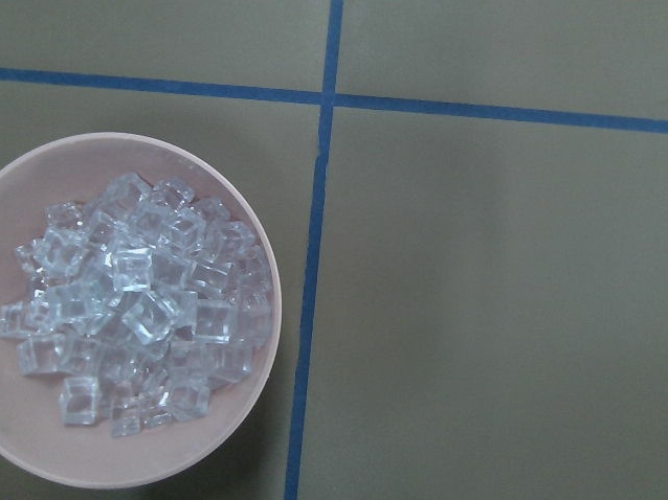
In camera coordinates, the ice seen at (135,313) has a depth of three hundred seventeen millimetres.
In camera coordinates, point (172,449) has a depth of two hundred ninety-nine millimetres.
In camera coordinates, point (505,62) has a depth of three hundred seventy-six millimetres.
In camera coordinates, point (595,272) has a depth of three hundred sixty-eight millimetres.
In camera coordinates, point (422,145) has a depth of three hundred seventy-five millimetres.
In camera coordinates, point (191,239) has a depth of three hundred twenty millimetres.
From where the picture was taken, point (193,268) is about three hundred nineteen millimetres away.
